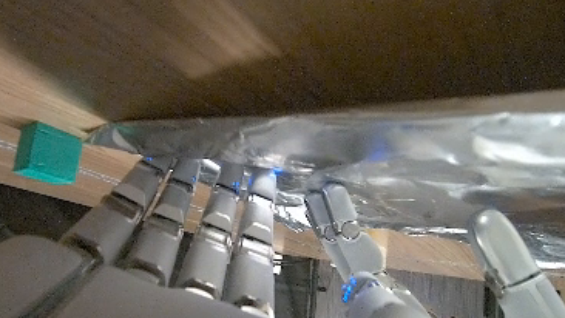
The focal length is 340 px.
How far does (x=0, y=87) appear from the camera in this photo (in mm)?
133

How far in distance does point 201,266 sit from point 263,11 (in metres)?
0.067

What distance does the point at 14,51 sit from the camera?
0.106m

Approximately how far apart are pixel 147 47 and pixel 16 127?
0.142 m

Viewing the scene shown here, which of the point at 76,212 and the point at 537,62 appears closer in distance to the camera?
the point at 537,62

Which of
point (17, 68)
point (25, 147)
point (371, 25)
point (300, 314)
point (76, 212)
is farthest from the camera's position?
point (300, 314)

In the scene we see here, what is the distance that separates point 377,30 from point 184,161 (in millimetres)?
84

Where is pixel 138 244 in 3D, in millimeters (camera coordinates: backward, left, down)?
(-97, 44, 24)

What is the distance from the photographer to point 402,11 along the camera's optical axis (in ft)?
0.264

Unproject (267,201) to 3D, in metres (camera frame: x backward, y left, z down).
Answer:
(-0.139, 0.007, 0.016)

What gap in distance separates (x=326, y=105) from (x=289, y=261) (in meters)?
0.839

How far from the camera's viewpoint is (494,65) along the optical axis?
9.4 cm

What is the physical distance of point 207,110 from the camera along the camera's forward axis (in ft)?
0.431

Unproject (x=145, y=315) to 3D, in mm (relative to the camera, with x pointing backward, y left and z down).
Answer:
(-60, 27, 28)

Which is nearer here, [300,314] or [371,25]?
[371,25]

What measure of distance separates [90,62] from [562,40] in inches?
4.79

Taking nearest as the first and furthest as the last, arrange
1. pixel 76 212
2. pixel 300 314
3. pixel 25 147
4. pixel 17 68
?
pixel 17 68, pixel 25 147, pixel 76 212, pixel 300 314

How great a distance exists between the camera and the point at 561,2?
0.076 metres

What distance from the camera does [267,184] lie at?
143 mm

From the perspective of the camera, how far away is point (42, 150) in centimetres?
16.8

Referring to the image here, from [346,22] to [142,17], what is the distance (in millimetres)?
49

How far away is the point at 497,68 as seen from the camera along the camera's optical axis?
0.313 ft

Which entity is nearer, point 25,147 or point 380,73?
point 380,73
